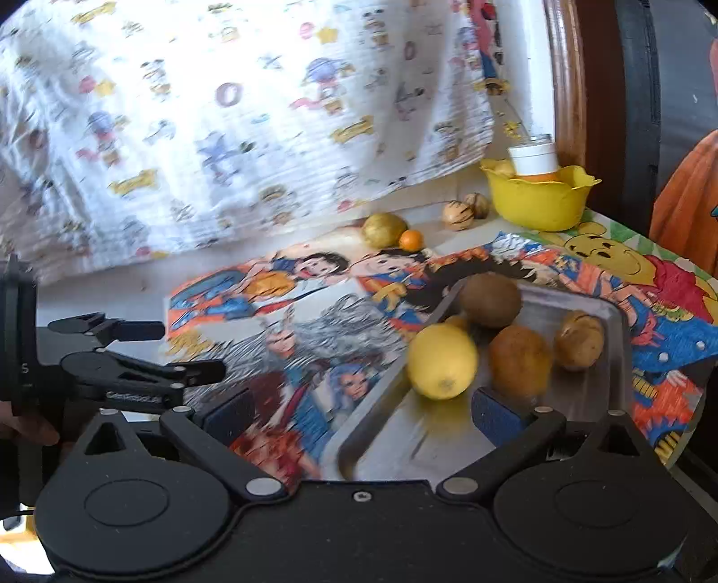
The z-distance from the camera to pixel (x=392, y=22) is 34 cm.
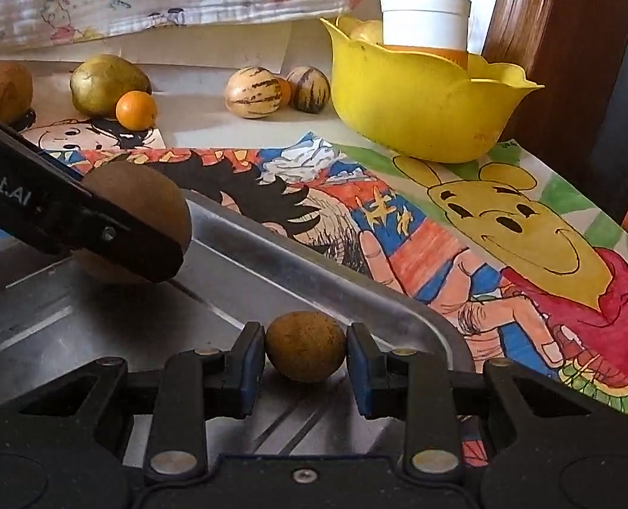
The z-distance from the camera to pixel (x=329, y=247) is 25 cm.
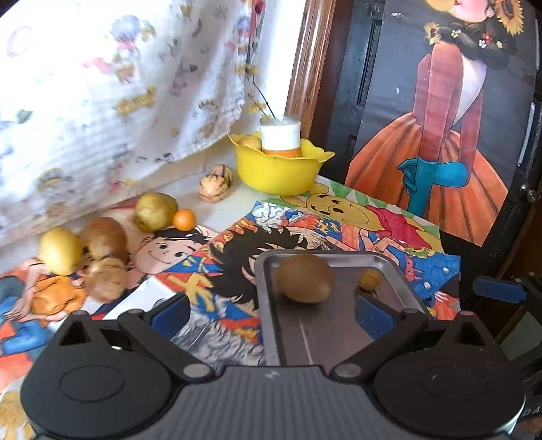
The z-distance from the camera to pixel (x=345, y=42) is 66 cm.
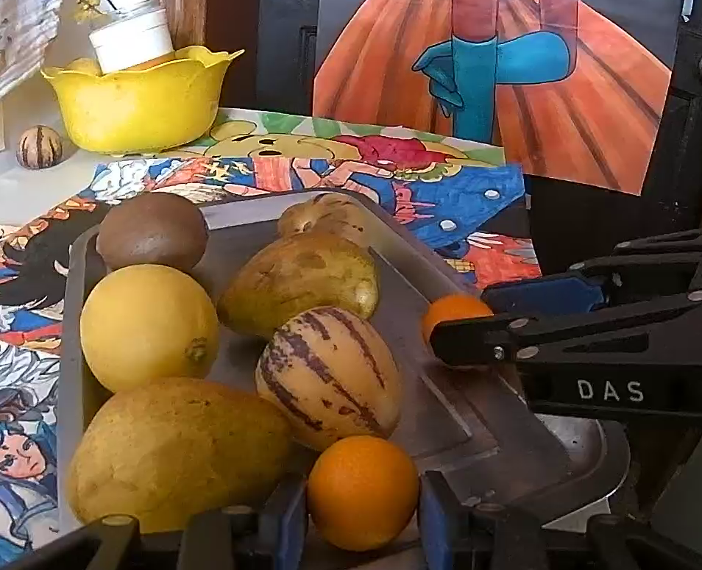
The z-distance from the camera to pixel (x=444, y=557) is 10 cm.
